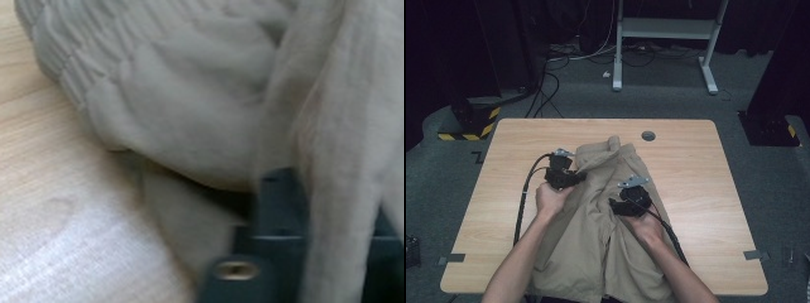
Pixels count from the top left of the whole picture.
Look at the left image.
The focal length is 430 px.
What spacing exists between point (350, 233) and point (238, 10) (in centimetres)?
11.8

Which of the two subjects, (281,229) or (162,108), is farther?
(162,108)

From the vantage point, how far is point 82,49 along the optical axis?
158 mm

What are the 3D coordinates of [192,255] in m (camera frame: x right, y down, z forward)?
(-0.003, 0.035, 0.143)

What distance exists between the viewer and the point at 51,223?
155mm

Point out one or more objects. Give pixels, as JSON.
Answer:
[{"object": "cloth", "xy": [342, 188]}]

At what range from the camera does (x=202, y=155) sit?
14.5 cm

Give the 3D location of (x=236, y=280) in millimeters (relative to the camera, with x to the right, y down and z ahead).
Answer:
(6, 22, 70)

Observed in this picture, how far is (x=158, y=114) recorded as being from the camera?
14.9 cm

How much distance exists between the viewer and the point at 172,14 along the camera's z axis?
16.8 cm

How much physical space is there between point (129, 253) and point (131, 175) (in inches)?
1.21

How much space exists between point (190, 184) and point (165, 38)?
0.181 feet

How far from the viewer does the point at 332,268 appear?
3.04 inches

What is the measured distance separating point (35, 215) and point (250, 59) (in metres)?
0.096

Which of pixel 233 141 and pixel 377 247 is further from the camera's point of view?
pixel 233 141

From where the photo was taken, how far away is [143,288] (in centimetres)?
14.6

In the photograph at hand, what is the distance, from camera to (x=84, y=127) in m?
0.168

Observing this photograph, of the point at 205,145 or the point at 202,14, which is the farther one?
the point at 202,14
